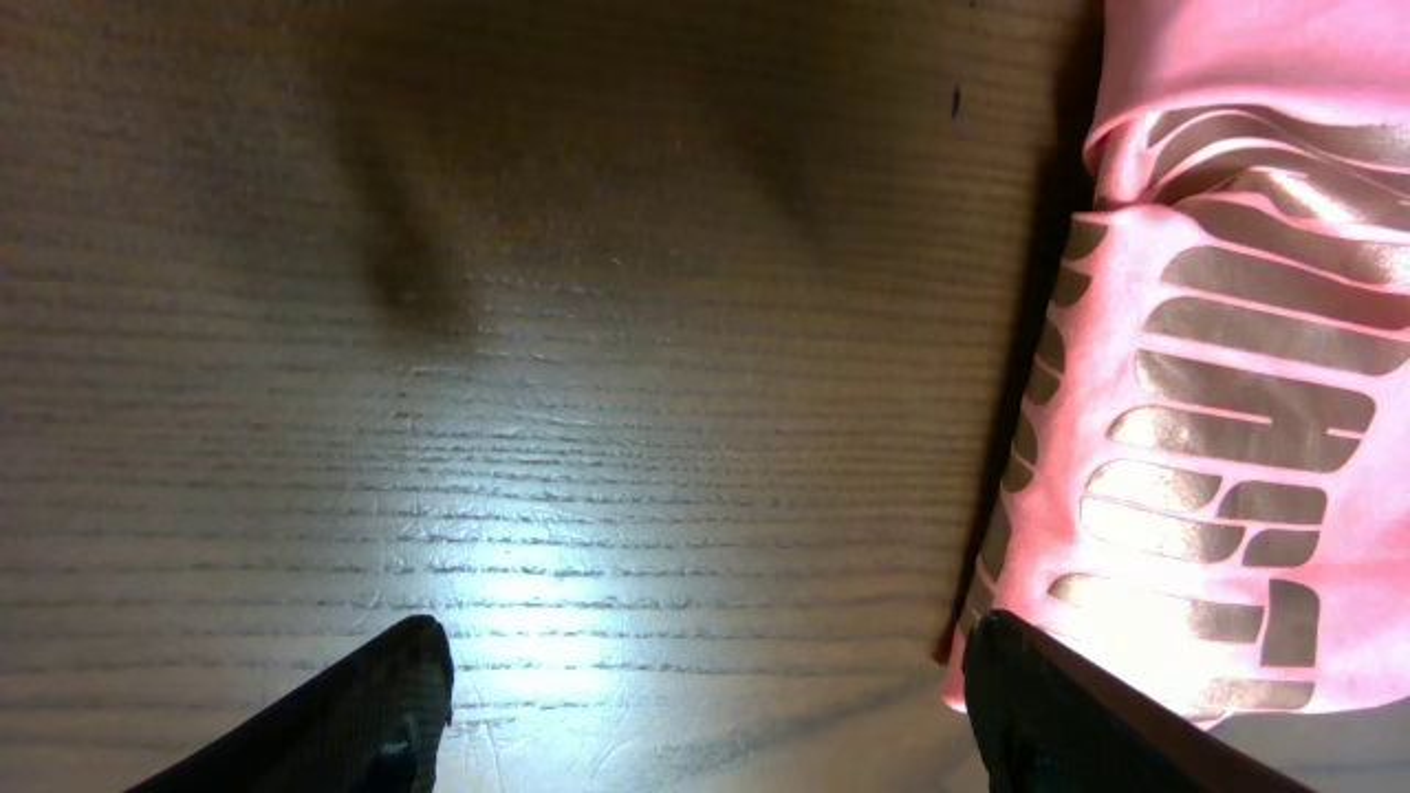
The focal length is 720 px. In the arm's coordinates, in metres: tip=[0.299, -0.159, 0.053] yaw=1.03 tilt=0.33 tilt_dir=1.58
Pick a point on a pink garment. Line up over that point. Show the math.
Pink garment: at (1281, 232)
Going straight down, the gripper lands at: (622, 471)
Gap right in the picture ≈ 0.155 m
Gap up in the picture ≈ 0.050 m
Picture right, in the arm's axes = (cos(yaw), sin(yaw)) = (cos(1.03), sin(1.03)) = (0.515, 0.857)
Picture up, in the arm's axes = (-sin(yaw), cos(yaw)) = (-0.857, 0.515)
Move = gap right * picture right + gap up * picture up = 0.155 * (0.515, 0.857) + 0.050 * (-0.857, 0.515) = (0.037, 0.159) m
Target = tip + move = (0.299, -0.159) + (0.037, 0.159) = (0.336, 0.000) m
Distance to move = sqrt(0.037^2 + 0.159^2) = 0.163 m
Already lined up (within 0.02 m)? 0.163 >= 0.02, so no
